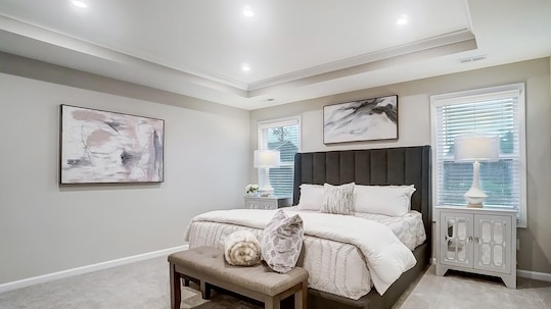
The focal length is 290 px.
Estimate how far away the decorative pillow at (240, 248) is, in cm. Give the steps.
Endpoints: (223, 248), (260, 248)
Actual size ≈ 28.2 cm
Apparent size = 260 - 223 = 37 px
Depth = focal length * actual size / apparent size = 290 * 28.2 / 37 = 221.0 cm
